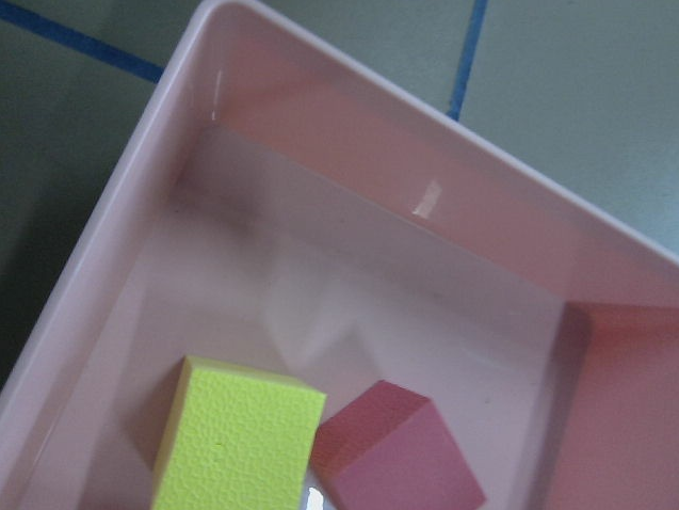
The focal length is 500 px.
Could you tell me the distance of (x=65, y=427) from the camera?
242 millimetres

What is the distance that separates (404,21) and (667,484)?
0.323 meters

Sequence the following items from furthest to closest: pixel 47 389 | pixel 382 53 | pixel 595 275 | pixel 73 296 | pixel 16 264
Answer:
pixel 382 53 > pixel 595 275 > pixel 16 264 > pixel 47 389 > pixel 73 296

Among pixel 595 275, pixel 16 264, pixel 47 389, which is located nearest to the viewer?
pixel 47 389

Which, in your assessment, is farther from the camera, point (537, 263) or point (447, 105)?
point (447, 105)

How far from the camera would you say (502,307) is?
336 mm

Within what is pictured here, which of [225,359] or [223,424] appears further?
[225,359]

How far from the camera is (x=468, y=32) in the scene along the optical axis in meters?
0.351

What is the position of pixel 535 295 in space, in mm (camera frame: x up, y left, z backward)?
(-28, -137, -346)

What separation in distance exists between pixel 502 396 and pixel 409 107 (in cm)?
21.3

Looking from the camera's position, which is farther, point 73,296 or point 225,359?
point 225,359

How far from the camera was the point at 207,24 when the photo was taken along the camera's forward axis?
18.3cm

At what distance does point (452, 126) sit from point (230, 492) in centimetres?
18.1

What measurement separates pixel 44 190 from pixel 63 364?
9.8 centimetres

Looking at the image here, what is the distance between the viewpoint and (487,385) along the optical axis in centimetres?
32.6

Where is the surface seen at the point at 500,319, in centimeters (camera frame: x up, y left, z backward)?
(-4.4, -10.9, -33.4)

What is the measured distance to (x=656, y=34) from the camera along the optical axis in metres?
0.418

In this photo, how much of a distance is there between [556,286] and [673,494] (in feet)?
0.441

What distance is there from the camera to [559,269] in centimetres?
31.2

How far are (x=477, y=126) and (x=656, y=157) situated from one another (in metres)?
0.174

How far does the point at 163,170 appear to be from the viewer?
23.1 centimetres

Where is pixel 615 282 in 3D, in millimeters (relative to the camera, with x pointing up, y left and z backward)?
(-17, -167, -300)

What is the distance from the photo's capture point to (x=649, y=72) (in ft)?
1.351
